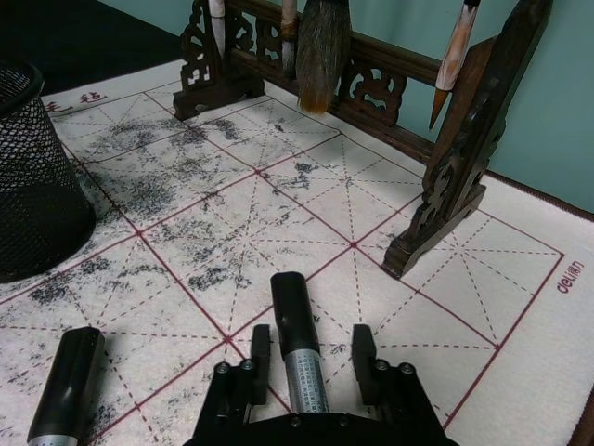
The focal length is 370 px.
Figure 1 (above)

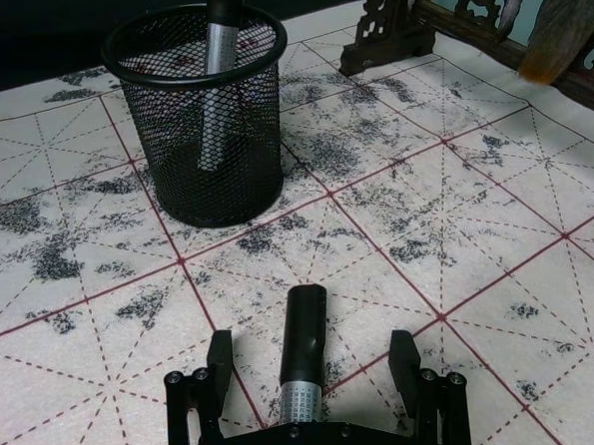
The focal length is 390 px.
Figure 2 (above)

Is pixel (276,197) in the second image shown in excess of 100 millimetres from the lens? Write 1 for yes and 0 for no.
1
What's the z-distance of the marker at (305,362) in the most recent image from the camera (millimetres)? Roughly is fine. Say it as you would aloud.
one hundred sixty-eight millimetres
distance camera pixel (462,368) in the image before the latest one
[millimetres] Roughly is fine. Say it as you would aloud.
one hundred eighty-four millimetres
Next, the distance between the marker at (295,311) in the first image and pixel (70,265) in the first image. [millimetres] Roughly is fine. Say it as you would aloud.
one hundred forty-five millimetres
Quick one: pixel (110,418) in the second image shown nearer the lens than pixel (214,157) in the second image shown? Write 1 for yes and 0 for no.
1
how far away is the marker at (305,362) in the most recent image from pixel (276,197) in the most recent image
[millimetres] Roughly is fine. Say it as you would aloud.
one hundred seventeen millimetres
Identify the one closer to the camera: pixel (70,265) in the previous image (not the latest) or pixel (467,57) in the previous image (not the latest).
pixel (467,57) in the previous image (not the latest)
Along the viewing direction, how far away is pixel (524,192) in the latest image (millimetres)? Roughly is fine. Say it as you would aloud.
two hundred sixty millimetres
